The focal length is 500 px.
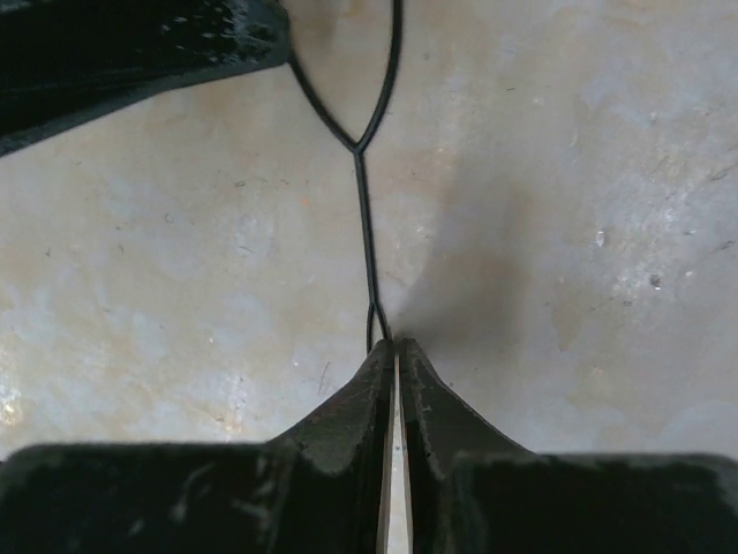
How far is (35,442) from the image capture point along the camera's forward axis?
218mm

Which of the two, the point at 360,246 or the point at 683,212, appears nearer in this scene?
the point at 683,212

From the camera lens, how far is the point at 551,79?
0.379 feet

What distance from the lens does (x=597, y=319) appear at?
0.130 m

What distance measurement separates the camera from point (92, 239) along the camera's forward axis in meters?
0.173

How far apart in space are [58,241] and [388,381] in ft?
0.437

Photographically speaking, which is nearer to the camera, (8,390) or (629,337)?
(629,337)

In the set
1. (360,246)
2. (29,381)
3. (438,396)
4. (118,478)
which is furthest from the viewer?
(29,381)

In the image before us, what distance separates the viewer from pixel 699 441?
132 mm

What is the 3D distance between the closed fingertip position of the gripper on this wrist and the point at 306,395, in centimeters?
4.0

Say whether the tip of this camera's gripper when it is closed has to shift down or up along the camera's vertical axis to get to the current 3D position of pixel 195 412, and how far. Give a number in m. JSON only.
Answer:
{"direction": "down", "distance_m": 0.028}

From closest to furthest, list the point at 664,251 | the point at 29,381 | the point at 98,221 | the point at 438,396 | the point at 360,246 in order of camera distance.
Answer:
the point at 438,396
the point at 664,251
the point at 360,246
the point at 98,221
the point at 29,381

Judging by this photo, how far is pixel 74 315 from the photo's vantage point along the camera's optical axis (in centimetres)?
18.8

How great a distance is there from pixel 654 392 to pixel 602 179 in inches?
2.44

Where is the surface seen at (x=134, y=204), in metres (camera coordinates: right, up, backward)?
(-0.074, 0.023, -0.164)

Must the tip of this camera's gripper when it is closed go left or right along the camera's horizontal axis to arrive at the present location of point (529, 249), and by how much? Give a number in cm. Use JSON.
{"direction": "right", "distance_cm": 3.4}

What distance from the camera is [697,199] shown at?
11.4cm

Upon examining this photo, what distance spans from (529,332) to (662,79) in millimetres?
71

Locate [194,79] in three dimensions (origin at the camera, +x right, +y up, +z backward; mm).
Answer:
(-37, 43, -111)

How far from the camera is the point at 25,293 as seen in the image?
191mm

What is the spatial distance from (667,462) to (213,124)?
14.3cm

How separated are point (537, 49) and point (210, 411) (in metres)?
0.156

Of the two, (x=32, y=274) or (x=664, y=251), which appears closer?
(x=664, y=251)

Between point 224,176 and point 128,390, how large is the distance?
0.095 meters

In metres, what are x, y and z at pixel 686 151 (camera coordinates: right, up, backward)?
(0.075, 0.030, -0.111)

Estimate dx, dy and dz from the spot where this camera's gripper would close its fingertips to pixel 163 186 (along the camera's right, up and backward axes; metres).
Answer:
(-0.072, 0.049, -0.010)

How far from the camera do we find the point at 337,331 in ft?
0.514
